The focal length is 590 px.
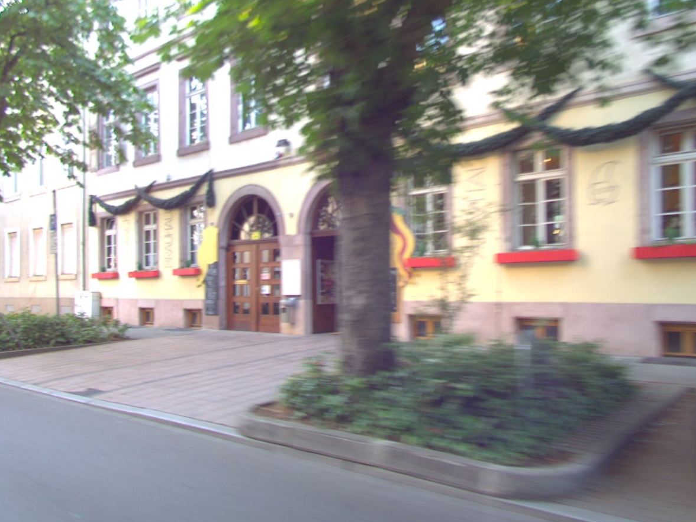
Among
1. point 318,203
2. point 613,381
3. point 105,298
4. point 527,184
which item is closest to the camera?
point 613,381

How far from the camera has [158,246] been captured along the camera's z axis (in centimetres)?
1843

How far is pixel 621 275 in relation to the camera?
9.87 meters

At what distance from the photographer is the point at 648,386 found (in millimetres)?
7185

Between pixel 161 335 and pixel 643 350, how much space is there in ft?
38.2

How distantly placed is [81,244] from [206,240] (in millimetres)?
7312

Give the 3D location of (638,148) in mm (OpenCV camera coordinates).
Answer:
(4740, -1775, 9760)

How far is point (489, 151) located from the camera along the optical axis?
1130 centimetres

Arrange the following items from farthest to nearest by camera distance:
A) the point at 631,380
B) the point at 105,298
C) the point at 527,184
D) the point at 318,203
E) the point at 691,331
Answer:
the point at 105,298
the point at 318,203
the point at 527,184
the point at 691,331
the point at 631,380

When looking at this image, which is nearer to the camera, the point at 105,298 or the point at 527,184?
the point at 527,184

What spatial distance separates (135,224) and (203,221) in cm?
348

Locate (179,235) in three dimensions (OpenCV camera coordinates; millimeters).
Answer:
(-5115, -750, 17830)

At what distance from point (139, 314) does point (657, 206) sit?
15.3 m

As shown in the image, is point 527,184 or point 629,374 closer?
point 629,374

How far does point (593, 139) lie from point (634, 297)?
2.63 meters

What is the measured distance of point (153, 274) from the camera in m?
18.2

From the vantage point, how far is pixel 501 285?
11.2 meters

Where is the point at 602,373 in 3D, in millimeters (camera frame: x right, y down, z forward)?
(2626, 1134, 6109)

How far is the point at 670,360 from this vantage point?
30.5 ft

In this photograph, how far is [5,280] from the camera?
2567 cm

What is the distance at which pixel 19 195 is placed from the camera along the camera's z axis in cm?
2506

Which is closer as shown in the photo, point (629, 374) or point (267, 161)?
point (629, 374)

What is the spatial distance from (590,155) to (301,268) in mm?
7106
